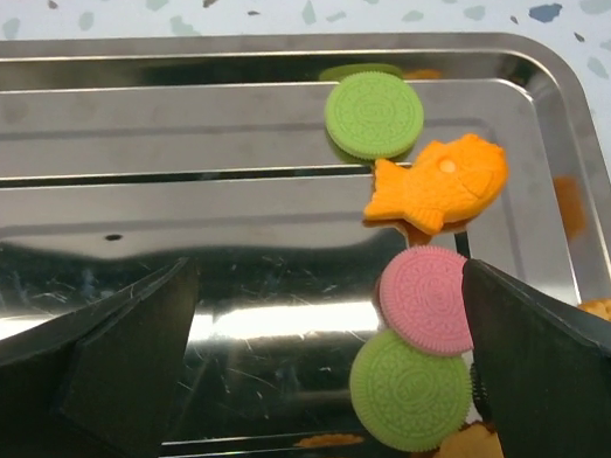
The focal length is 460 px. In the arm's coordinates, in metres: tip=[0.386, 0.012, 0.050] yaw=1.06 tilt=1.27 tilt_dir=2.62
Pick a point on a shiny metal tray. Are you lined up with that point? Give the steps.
Shiny metal tray: pixel (125, 162)
Where the gripper would land if it went straight down: (326, 296)
Gap right in the picture ≈ -0.087 m
Gap up in the picture ≈ 0.058 m
Picture right, in the arm's axes = (cos(yaw), sin(yaw)) = (cos(1.06), sin(1.06)) = (0.489, 0.872)
Picture up, in the arm's axes = (-sin(yaw), cos(yaw)) = (-0.872, 0.489)
Move = gap right × picture right + gap up × picture up = -0.087 × (0.489, 0.872) + 0.058 × (-0.872, 0.489) = (-0.093, -0.048) m
Goal = tip + move = (0.386, 0.012) + (-0.093, -0.048) = (0.293, -0.036) m
Length of the move = √((-0.093)² + (-0.048)²) = 0.105 m
Lined up (within 0.02 m)? 0.105 ≥ 0.02, so no
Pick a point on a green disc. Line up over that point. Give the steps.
Green disc: pixel (374, 116)
Where the gripper would land if it went straight down: (326, 296)
Gap right in the picture ≈ 0.020 m
Gap up in the picture ≈ 0.078 m
Picture right, in the arm's axes = (cos(yaw), sin(yaw)) = (cos(1.06), sin(1.06)) = (0.489, 0.872)
Picture up, in the arm's axes = (-sin(yaw), cos(yaw)) = (-0.872, 0.489)
Move = gap right × picture right + gap up × picture up = 0.020 × (0.489, 0.872) + 0.078 × (-0.872, 0.489) = (-0.058, 0.056) m
Goal = tip + move = (0.386, 0.012) + (-0.058, 0.056) = (0.328, 0.068) m
Length of the move = √((-0.058)² + 0.056²) = 0.081 m
Lined up already (within 0.02 m)? 0.081 ≥ 0.02, so no
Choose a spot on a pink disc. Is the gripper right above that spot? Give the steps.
Pink disc: pixel (426, 299)
Where the gripper would land if it went straight down: (326, 296)
Gap right in the picture ≈ 0.037 m
Gap up in the picture ≈ -0.003 m
Picture right, in the arm's axes = (cos(yaw), sin(yaw)) = (cos(1.06), sin(1.06)) = (0.489, 0.872)
Picture up, in the arm's axes = (-sin(yaw), cos(yaw)) = (-0.872, 0.489)
Move = gap right × picture right + gap up × picture up = 0.037 × (0.489, 0.872) + (-0.003) × (-0.872, 0.489) = (0.021, 0.031) m
Goal = tip + move = (0.386, 0.012) + (0.021, 0.031) = (0.407, 0.043) m
Length of the move = √(0.021² + 0.031²) = 0.037 m
Lined up (within 0.02 m)? 0.037 ≥ 0.02, so no
